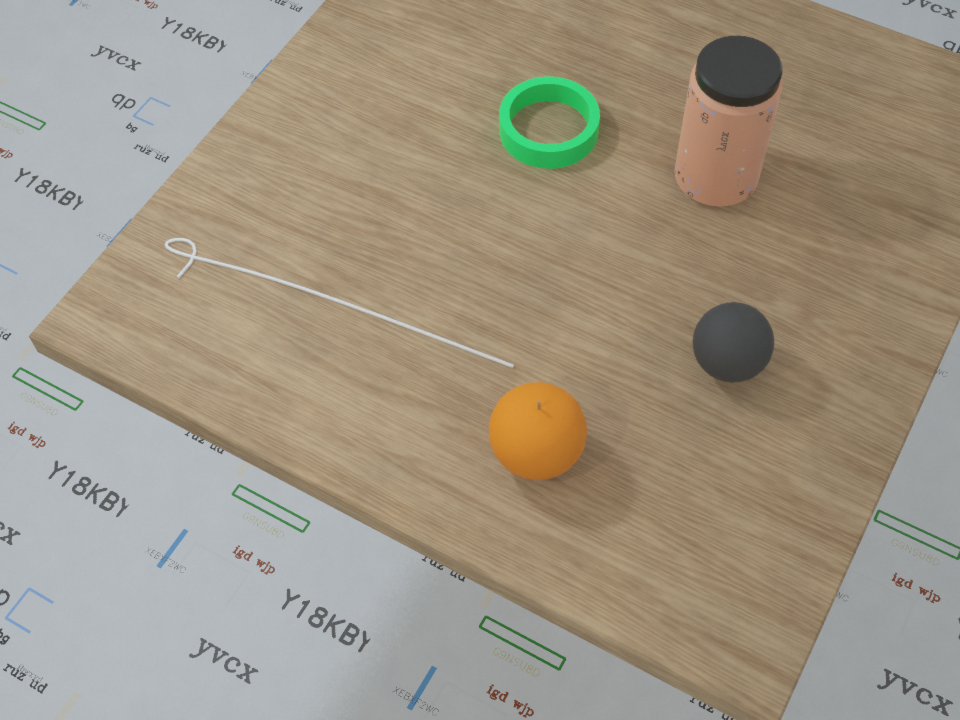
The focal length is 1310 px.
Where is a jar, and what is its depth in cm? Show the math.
Location: (728, 120)
Opposite edges: (706, 203), (747, 37)
Size in the image = √((747 − 706)² + (203 − 37)²) = 171 px
Real size ≈ 15.5 cm
Depth = focal length × real size ÷ size in the image = 1310 × 15.5 ÷ 171 = 118.7 cm
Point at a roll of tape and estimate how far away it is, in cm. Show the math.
Location: (555, 94)
Opposite edges: (499, 123), (598, 123)
Size in the image = 598 − 499 = 99 px
Real size ≈ 9.3 cm
Depth = focal length × real size ÷ size in the image = 1310 × 9.3 ÷ 99 = 123.1 cm
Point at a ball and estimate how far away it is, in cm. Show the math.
Location: (733, 342)
Opposite edges: (697, 360), (769, 324)
Size in the image = √((769 − 697)² + (360 − 324)²) = 80 px
Real size ≈ 6.5 cm
Depth = focal length × real size ÷ size in the image = 1310 × 6.5 ÷ 80 = 106.4 cm
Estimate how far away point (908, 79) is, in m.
1.281
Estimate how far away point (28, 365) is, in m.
1.937
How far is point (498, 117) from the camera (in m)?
1.263
